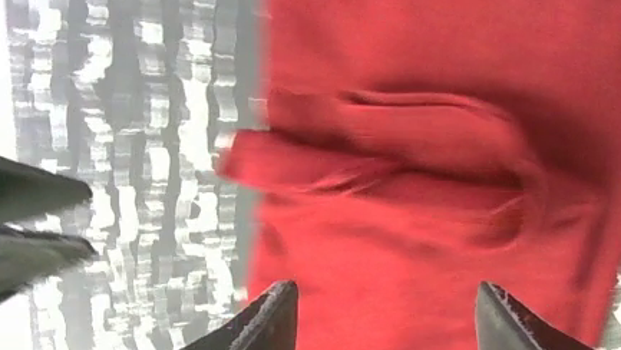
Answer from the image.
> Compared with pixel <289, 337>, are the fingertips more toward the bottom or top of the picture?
top
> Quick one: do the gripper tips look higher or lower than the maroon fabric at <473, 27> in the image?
lower
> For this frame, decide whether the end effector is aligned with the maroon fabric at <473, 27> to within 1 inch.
no
